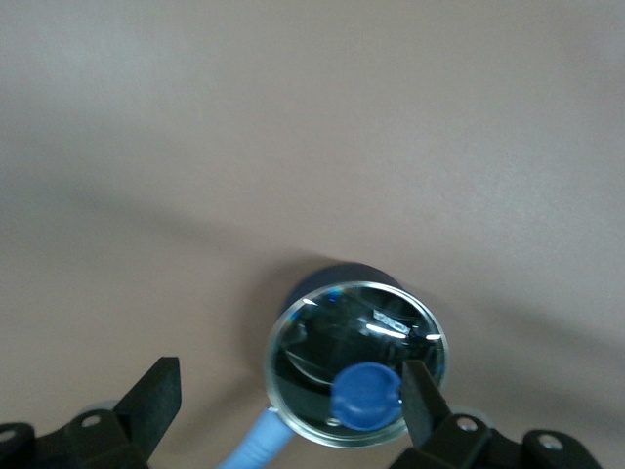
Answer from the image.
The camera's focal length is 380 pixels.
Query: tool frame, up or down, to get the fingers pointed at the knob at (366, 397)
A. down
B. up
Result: A
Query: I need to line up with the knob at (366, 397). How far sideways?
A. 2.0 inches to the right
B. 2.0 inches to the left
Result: A
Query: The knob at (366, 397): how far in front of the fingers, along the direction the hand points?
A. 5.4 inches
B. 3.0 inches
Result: A
